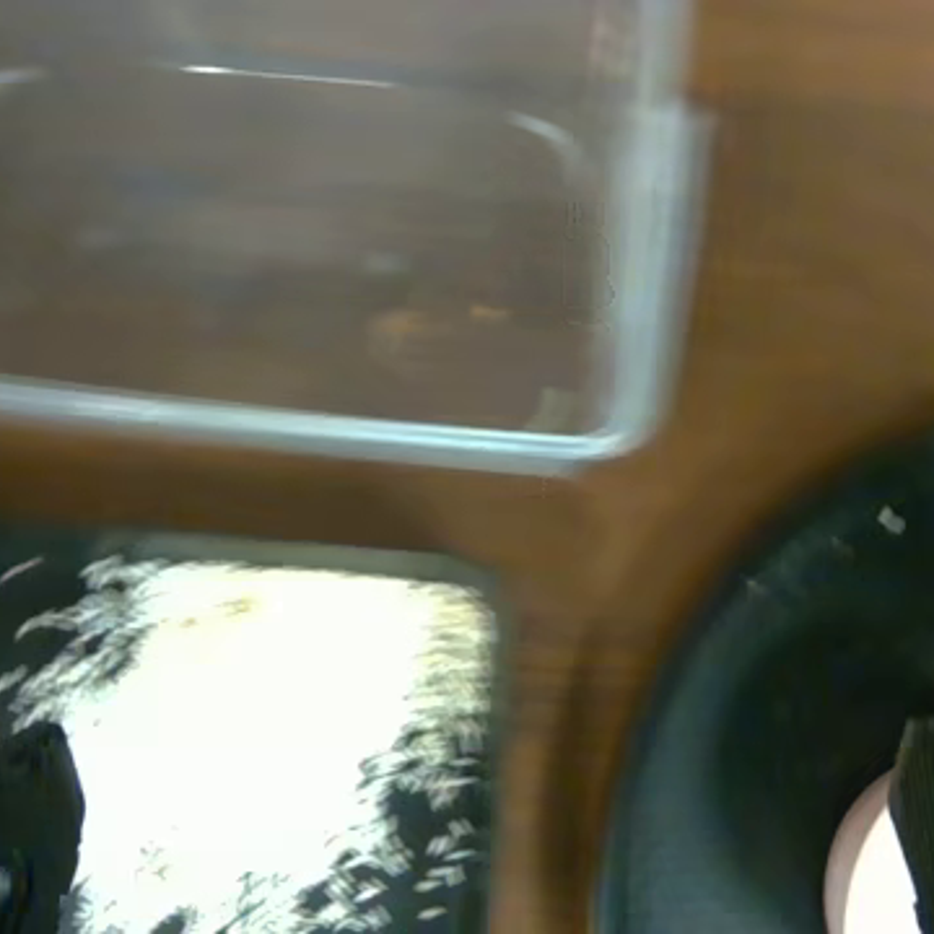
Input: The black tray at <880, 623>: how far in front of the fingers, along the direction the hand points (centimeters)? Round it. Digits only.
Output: 18
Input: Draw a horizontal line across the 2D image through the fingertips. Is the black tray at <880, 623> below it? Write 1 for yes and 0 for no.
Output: 0
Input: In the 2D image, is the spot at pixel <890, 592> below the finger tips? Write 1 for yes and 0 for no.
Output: 0
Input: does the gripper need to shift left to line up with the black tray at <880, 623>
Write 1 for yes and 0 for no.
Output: 0
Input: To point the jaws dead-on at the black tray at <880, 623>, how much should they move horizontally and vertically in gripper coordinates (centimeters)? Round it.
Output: right: 14; down: 12
